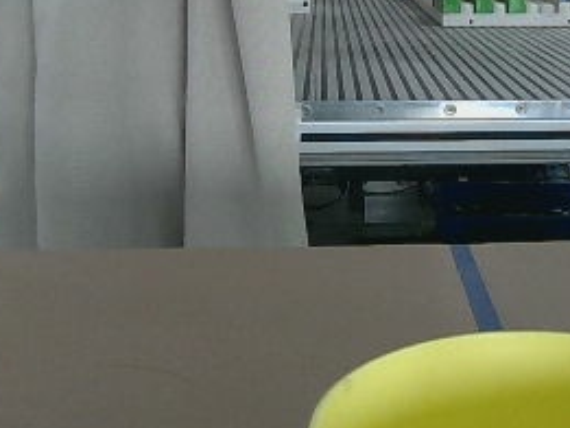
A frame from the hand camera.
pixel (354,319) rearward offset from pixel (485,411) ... 25 cm
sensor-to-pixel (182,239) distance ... 112 cm
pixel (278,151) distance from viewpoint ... 103 cm
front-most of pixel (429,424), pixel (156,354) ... pixel (429,424)
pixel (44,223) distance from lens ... 107 cm
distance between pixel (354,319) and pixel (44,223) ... 68 cm
